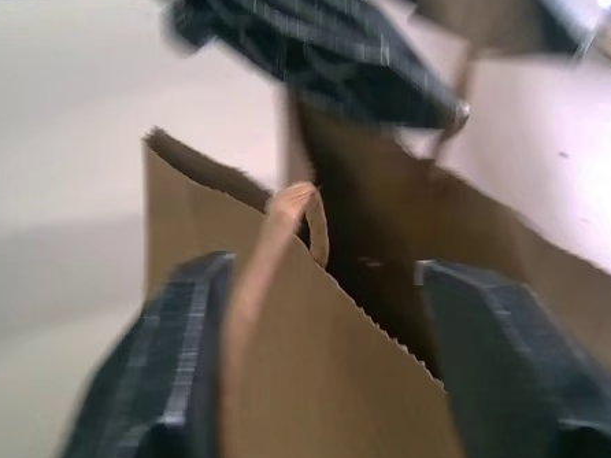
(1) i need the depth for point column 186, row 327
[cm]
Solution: Approx. 7 cm.
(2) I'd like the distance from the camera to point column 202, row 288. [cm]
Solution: Approx. 8 cm.
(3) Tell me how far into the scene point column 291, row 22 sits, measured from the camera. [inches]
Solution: Approx. 5 in.
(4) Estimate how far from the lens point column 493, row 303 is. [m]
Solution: Approx. 0.08 m.
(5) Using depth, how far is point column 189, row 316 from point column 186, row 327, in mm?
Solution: Approx. 2 mm.
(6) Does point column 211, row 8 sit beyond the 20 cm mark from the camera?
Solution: Nope.
